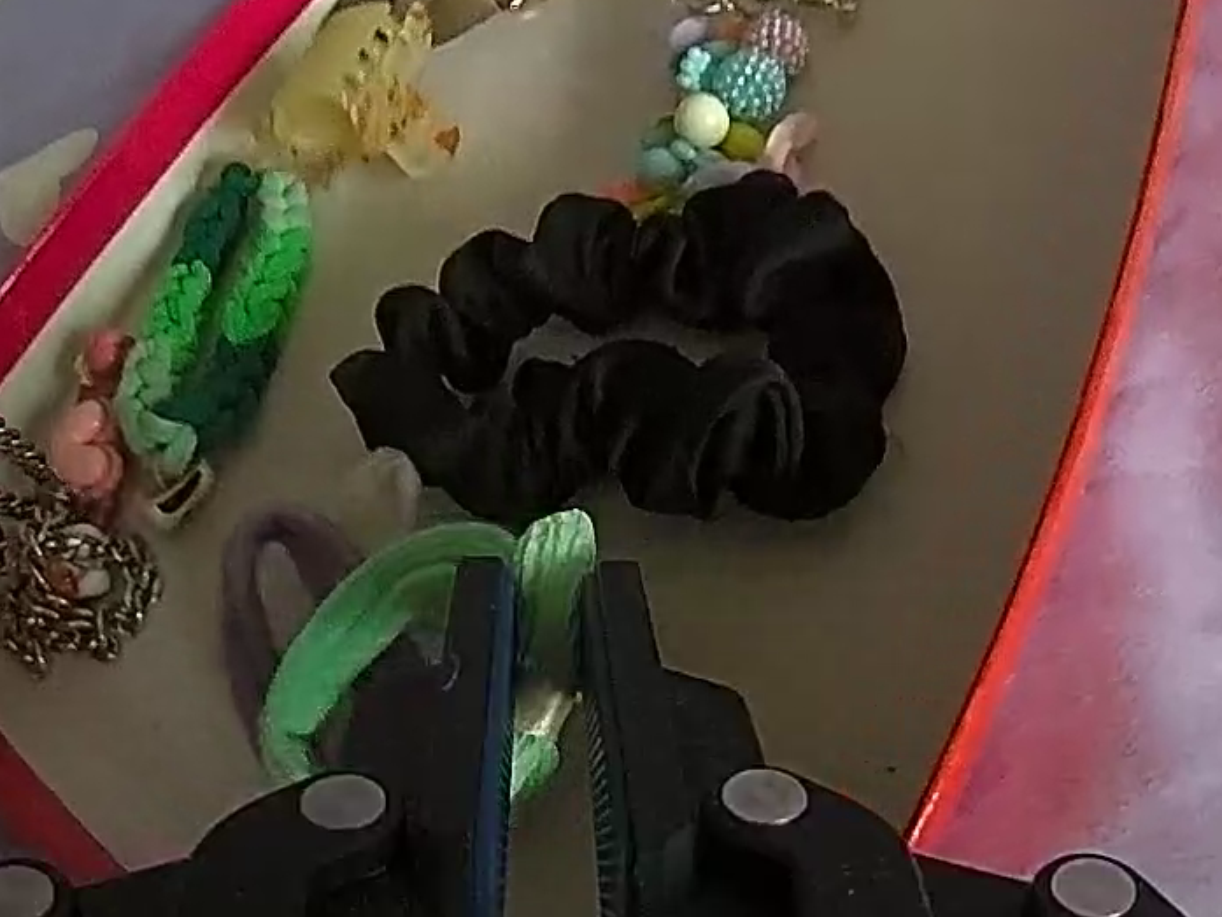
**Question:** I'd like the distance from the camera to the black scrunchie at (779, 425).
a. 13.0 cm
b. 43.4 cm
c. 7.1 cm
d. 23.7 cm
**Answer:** a. 13.0 cm

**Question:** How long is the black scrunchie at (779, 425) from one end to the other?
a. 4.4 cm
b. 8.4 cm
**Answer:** b. 8.4 cm

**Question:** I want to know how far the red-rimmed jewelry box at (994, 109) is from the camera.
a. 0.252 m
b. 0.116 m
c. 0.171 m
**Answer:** c. 0.171 m

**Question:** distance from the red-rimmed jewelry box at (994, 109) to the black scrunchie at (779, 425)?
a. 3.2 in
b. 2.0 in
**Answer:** a. 3.2 in

